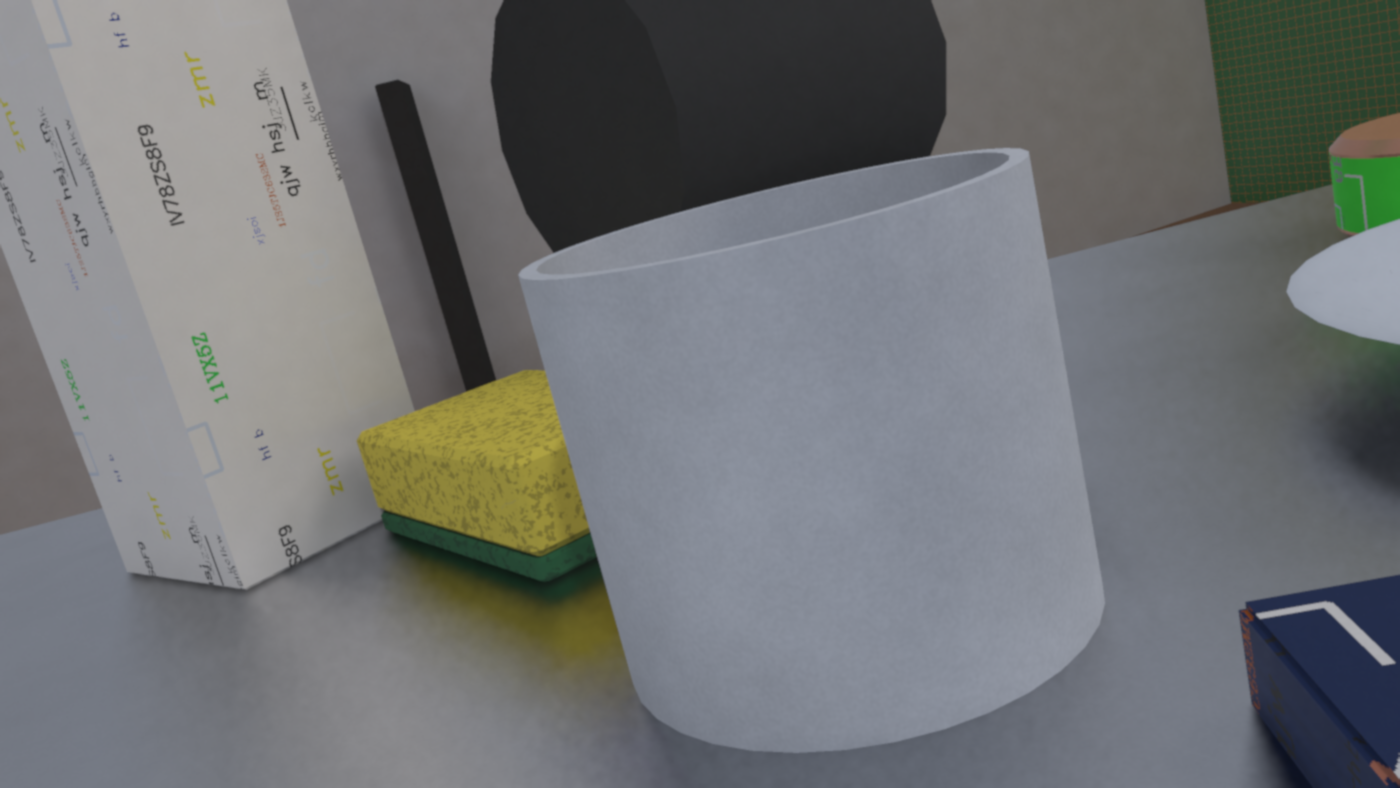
Estimate the true distance between the surface at (890, 51) and the mug at (828, 452). Give it in meters. Answer in a sentence. My estimate is 0.239 m.
For the log: distance between the surface at (252, 542) and the surface at (977, 518) in meters? Tell me briefly. ~0.223 m
Could you figure out which of the surface at (1371, 548) and the surface at (984, 231) is farther away? Answer in a sentence. It's the surface at (1371, 548).
How far is it from the surface at (1297, 642) over to the surface at (1371, 548) in meters? Answer in a sentence. It's about 0.062 m.
For the log: distance between the surface at (984, 231) and the surface at (999, 362) in meters? Tell me briefly. Just about 0.019 m.
